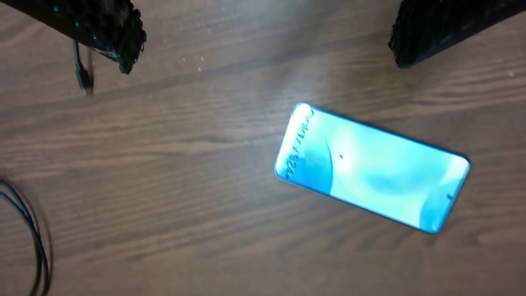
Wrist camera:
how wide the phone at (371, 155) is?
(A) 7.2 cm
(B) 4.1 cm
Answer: A
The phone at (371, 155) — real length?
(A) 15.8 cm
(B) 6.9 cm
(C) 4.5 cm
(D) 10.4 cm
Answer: A
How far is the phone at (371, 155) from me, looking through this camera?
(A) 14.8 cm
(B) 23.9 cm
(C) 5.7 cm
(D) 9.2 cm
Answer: B
